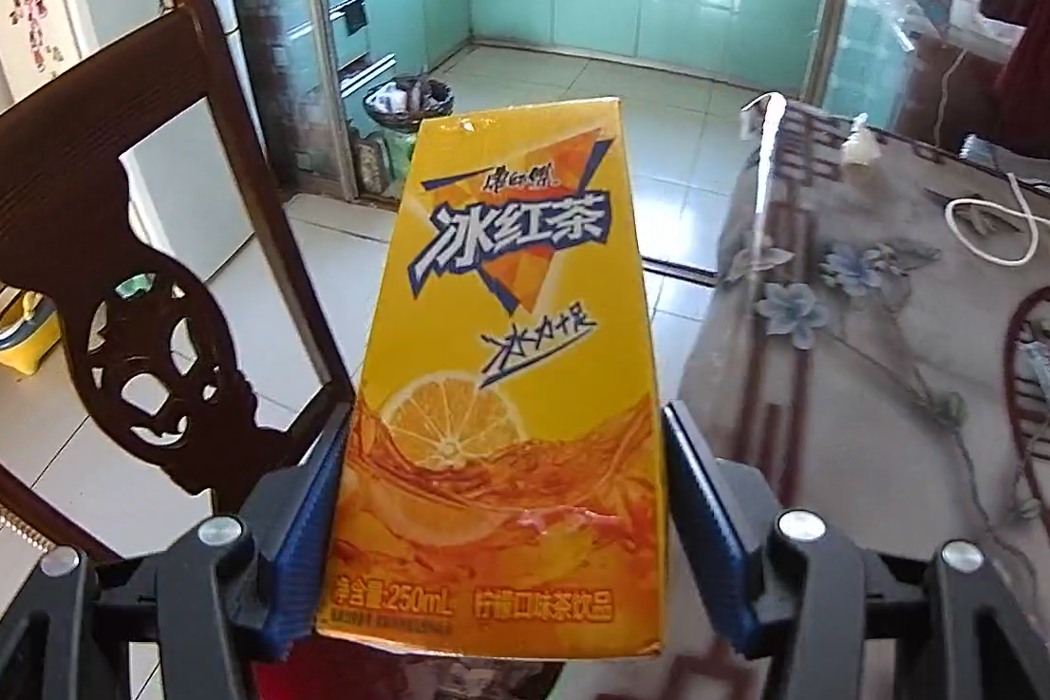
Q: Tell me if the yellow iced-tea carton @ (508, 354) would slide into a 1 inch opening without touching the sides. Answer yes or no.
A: no
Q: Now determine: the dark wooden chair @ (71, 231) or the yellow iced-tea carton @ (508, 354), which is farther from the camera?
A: dark wooden chair
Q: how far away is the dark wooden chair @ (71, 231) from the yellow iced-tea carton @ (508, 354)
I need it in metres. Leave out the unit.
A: 0.40
